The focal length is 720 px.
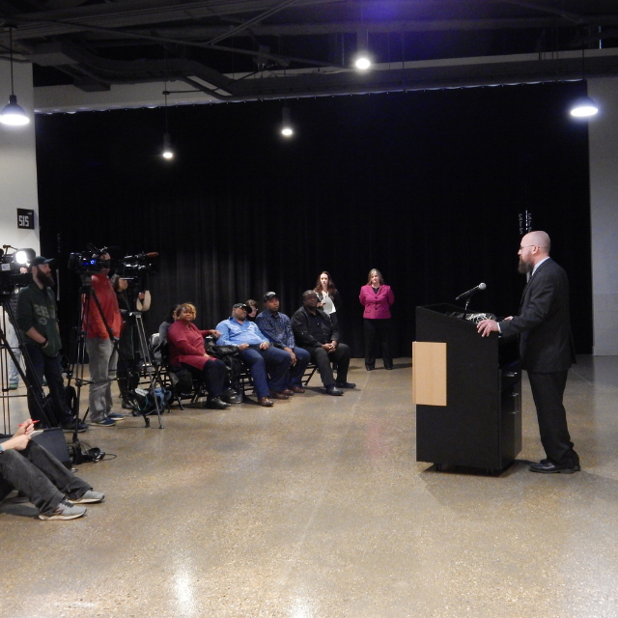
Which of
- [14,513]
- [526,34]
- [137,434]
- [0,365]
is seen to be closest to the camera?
[14,513]

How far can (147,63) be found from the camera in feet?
32.0

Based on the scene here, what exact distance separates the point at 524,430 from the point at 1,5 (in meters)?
6.53

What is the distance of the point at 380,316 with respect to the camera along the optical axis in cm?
982

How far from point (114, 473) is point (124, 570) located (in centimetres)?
161

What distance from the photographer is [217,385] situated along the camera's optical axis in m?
6.95

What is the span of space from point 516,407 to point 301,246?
6975 mm

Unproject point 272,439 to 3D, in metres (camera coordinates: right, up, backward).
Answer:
(-0.28, -1.00, -5.47)

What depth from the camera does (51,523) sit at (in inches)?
144

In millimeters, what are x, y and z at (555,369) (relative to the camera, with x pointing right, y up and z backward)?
(1448, -354, -4211)

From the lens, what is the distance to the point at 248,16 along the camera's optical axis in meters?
8.44

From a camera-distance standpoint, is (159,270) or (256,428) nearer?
(256,428)

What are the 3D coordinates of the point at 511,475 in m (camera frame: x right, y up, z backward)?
(1.21, -1.00, -4.30)

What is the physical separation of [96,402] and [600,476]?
13.3 ft

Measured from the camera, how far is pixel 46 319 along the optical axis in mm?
5699

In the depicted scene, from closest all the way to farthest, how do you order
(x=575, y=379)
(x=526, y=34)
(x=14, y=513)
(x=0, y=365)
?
1. (x=14, y=513)
2. (x=0, y=365)
3. (x=575, y=379)
4. (x=526, y=34)

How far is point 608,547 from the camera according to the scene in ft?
10.4

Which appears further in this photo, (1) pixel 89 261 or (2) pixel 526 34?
(2) pixel 526 34

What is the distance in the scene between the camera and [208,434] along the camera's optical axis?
5.75 meters

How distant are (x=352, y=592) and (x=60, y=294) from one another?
384 inches

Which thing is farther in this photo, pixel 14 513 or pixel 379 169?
pixel 379 169

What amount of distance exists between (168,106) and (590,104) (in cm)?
614

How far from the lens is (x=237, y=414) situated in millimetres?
6590
